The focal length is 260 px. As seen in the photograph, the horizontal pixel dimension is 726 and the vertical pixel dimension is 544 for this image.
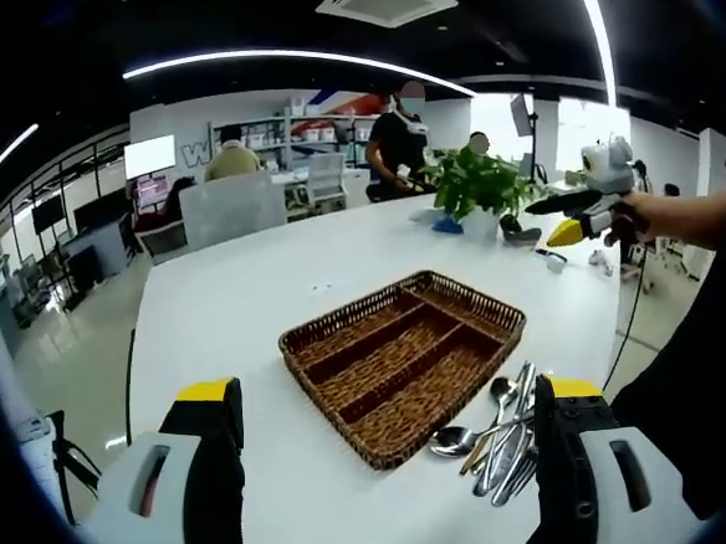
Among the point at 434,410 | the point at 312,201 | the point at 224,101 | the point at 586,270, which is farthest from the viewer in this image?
the point at 224,101

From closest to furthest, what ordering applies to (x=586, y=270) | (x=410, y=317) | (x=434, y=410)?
(x=434, y=410) → (x=410, y=317) → (x=586, y=270)

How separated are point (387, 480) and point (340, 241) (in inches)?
29.74

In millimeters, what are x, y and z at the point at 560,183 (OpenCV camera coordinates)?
(3062, -1398, 3088)

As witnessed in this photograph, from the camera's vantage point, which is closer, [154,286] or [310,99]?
[154,286]

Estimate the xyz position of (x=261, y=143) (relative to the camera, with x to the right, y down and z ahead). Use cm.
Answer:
(-183.1, -226.7, 402.7)

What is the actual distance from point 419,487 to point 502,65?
560.3cm

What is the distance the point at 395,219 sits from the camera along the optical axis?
1.11 meters

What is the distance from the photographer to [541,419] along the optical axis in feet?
0.26

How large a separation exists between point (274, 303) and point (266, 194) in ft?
2.37

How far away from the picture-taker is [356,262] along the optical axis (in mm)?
740

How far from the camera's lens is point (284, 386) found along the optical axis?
363 mm

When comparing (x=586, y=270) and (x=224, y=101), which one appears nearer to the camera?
(x=586, y=270)

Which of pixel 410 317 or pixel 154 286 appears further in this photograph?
pixel 154 286

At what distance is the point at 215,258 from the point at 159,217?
1.12 m

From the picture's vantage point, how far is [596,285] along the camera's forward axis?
1.767 feet

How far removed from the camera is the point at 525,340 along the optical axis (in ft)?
1.34

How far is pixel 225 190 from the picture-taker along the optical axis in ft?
3.23

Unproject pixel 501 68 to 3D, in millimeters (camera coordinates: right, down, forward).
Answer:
(2494, -3777, 3252)

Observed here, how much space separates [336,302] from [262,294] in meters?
0.19

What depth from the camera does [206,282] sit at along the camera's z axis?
0.67m

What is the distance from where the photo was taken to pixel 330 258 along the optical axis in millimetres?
768

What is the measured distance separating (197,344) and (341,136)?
13.893ft
